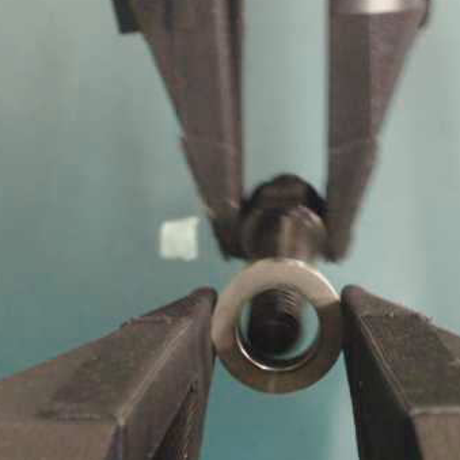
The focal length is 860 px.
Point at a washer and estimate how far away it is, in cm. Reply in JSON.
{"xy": [278, 326], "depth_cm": 15.8}
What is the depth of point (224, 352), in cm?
15.8
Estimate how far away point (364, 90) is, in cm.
16.1
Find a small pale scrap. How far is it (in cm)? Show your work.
Position in the image: (178, 238)
Edge pixels: (157, 237), (198, 239)
Span in pixels = √((198 - 157)² + (239 - 237)²) = 41 px
Real span ≈ 1.2 cm
Depth = focal length · real span / span in pixels = 860 · 1.2 / 41 = 25.2 cm
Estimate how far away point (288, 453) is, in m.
0.230
